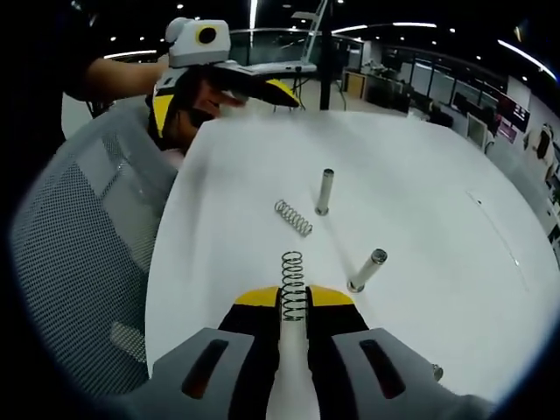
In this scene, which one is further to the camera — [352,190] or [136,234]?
[352,190]

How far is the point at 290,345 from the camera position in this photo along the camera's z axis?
11.9cm

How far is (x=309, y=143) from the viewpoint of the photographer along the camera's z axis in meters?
0.356

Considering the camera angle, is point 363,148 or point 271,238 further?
point 363,148

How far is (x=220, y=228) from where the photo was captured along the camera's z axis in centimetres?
20.3

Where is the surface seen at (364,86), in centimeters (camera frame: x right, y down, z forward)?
(192.3, -304.7, 363.7)

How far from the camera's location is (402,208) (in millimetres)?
227

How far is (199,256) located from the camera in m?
0.176

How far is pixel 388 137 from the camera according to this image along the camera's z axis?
41.2cm

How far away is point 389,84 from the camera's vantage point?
335.7cm

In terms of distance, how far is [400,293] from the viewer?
0.144 meters

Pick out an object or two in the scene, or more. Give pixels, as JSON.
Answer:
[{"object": "grey mesh chair", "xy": [87, 263]}]

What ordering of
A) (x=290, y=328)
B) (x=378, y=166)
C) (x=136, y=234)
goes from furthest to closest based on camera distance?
(x=378, y=166) → (x=136, y=234) → (x=290, y=328)

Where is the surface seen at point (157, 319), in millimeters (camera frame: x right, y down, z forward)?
(-125, 108, 120)

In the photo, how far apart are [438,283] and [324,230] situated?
0.154m

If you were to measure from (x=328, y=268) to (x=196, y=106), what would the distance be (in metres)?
0.281

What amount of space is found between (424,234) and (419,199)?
73mm

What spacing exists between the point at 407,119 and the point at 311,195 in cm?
69.2
